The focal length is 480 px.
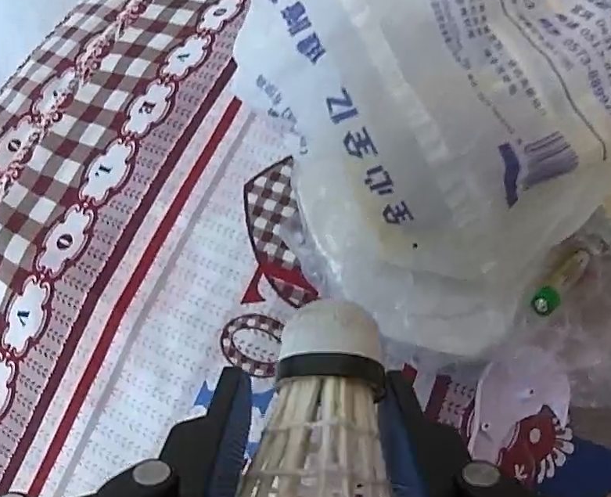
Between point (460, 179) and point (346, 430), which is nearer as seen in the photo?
point (346, 430)

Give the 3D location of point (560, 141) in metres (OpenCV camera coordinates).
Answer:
(0.085, -0.036, 0.142)

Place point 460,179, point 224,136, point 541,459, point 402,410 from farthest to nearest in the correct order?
point 224,136
point 541,459
point 460,179
point 402,410

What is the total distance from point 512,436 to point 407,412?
0.098 metres

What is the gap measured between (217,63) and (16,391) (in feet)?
0.615

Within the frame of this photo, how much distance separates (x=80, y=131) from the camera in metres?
0.226

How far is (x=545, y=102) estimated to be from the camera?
145 millimetres

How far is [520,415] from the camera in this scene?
0.556 feet

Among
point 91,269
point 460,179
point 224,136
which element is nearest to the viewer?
point 460,179

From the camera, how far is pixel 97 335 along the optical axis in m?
0.184

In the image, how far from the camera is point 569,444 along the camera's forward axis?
164mm

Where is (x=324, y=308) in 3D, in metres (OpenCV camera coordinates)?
(0.005, 0.015, 0.119)

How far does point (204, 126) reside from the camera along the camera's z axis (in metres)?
0.223

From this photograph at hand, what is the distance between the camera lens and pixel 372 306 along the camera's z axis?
16.7 cm

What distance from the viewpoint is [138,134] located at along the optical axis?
0.221m

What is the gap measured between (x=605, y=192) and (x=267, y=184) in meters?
0.142

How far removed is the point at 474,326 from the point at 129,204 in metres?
0.154

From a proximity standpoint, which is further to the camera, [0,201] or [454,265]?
[0,201]

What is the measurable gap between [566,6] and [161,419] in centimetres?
22.8

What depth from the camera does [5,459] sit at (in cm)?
16.2

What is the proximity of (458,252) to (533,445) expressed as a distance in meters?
0.087

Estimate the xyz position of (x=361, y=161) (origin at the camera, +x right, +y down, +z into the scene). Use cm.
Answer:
(1.7, -2.6, 14.3)
